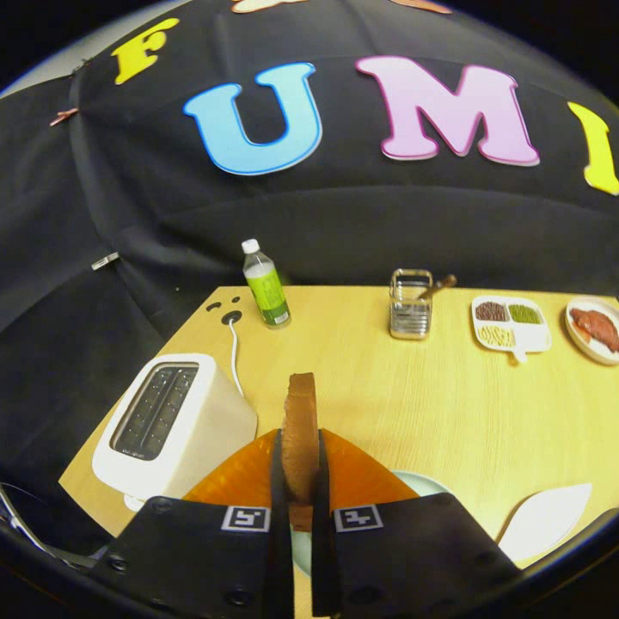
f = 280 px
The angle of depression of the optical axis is 36 deg.
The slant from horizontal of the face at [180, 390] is 3 deg.
